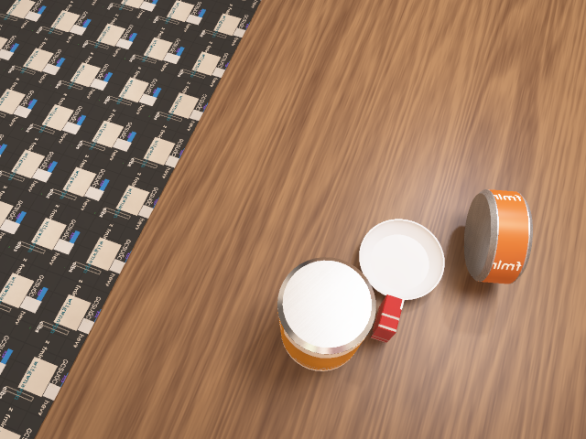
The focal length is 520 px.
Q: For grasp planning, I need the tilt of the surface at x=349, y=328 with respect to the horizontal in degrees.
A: Approx. 0 degrees
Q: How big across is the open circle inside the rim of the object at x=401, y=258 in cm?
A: Approx. 7.9 centimeters
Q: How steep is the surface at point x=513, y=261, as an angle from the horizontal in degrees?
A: Approx. 51 degrees
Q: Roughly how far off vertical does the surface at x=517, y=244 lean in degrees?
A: Approx. 60 degrees
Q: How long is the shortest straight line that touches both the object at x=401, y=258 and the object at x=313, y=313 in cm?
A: Approx. 2.5 centimeters
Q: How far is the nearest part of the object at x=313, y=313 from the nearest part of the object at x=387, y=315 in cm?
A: Approx. 0.9 centimeters
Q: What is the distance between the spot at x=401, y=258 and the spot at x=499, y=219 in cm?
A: Approx. 10.6 centimeters
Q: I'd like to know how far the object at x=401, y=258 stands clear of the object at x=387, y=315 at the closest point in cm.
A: Approx. 0.9 centimeters
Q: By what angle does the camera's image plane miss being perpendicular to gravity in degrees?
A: Approx. 23 degrees
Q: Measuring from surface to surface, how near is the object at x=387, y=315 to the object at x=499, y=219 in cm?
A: Approx. 7.3 centimeters
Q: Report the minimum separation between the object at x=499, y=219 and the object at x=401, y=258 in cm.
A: Approx. 2.2 centimeters
